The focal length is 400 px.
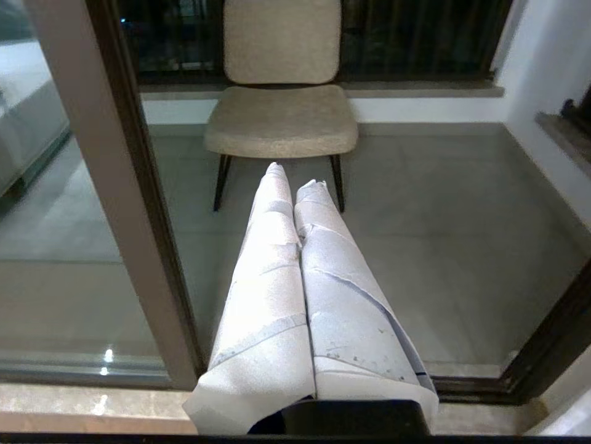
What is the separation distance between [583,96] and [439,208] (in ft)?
2.235

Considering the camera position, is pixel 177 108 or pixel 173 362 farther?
pixel 177 108

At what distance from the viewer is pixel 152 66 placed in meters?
2.102

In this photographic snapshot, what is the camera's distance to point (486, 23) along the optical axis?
195.3cm

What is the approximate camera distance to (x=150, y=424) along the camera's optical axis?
1.062 m

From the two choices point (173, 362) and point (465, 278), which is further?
point (465, 278)

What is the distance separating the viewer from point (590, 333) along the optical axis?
864 mm

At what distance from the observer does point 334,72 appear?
186.0 cm

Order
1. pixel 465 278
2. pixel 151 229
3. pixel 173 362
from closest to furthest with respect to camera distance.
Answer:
pixel 151 229, pixel 173 362, pixel 465 278

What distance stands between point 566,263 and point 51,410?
1.820 m

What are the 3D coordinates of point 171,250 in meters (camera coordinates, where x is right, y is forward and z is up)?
(-0.258, 0.809, -0.059)

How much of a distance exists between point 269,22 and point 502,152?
1.289m

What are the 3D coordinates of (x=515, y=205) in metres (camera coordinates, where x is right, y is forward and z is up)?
(0.940, 1.800, 0.071)

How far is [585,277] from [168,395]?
1.068 m

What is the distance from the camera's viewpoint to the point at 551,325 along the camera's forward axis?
0.958 meters

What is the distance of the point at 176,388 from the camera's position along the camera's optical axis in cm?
111.9

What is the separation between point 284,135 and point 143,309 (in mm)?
918

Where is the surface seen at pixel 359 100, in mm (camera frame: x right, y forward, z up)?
(329, 2119, 625)

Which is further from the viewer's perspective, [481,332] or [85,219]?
[481,332]

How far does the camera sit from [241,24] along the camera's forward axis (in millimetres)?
1738

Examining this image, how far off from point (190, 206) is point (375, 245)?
2.732 feet

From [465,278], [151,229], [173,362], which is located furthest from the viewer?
[465,278]

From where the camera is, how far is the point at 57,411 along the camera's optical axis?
41.39 inches
